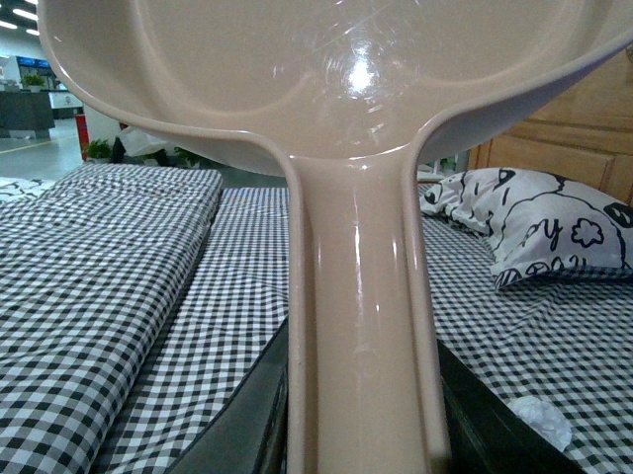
closer to camera: the surface at column 283, row 422 or the pale pinkish dustpan at pixel column 326, row 89?
Answer: surface at column 283, row 422
Say the depth of the surface at column 181, row 403. In centimeters, please. Number only.
Answer: 50.6
what is the distance from camera to the surface at column 19, row 383 minus the distance to the surface at column 387, row 367
In centimeters, please. Number only.
Answer: 35.0
which one is more distant the surface at column 327, row 259 or the surface at column 332, row 132
Answer: surface at column 332, row 132
Given 20cm, is the surface at column 114, row 367 nearer the camera than that? Write 1 for yes and 0 for no.
Answer: 0
How far would I have to move to get from the surface at column 181, row 403 to the pale pinkish dustpan at pixel column 326, row 89 in a straight line (centimeters)? Number only.
Answer: 47.2
Roughly how far is the surface at column 327, row 259 from the surface at column 114, row 367 in the actual scene (centimeters)? Number only.
Answer: 50.2
